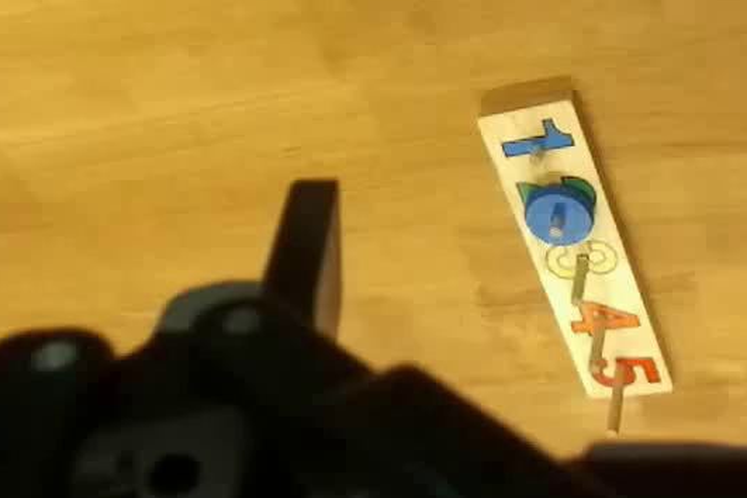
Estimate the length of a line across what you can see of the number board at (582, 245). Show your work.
Physical size ≈ 5.5 cm
Edge pixels: (532, 263), (620, 232)
Size in pixels = sqrt((620 - 532)^2 + (263 - 232)^2) = 93 px
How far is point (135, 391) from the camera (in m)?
0.109
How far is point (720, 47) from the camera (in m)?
0.505
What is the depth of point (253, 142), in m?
0.609
